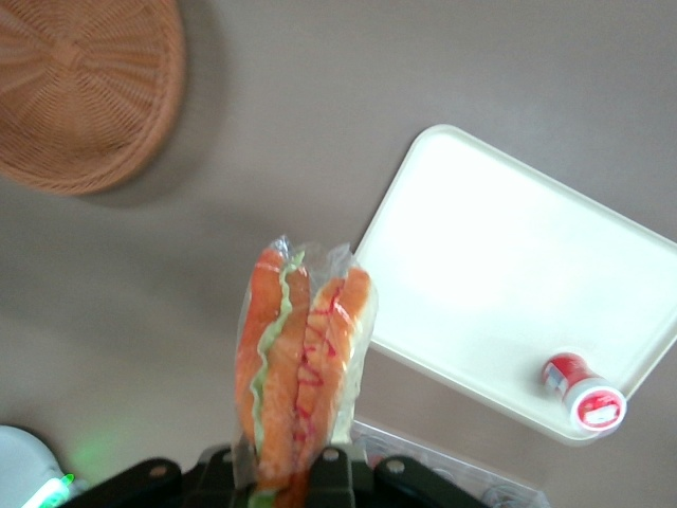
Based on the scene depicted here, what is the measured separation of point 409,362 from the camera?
1.671ft

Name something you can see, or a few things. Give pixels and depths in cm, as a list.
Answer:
- sandwich (300, 372): 14.2 cm

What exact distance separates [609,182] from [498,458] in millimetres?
366

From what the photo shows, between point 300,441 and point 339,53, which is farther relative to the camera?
point 339,53

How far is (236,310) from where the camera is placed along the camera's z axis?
518mm

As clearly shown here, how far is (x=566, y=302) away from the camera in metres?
0.474

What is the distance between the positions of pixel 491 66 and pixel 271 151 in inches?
10.00

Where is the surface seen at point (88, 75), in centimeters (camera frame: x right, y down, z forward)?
(-28.1, -20.3, 45.2)

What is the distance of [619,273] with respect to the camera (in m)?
0.461

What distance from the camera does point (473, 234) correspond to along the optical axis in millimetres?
466

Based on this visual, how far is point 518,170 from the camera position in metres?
0.446

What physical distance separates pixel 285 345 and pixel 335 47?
15.22 inches

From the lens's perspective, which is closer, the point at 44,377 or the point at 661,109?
the point at 661,109

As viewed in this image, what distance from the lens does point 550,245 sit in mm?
461

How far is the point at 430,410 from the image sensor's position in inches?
20.69

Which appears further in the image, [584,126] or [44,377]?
[44,377]

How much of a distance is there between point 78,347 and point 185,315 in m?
0.163

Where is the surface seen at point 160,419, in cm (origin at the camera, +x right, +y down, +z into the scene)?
(-25.1, 22.2, 56.6)
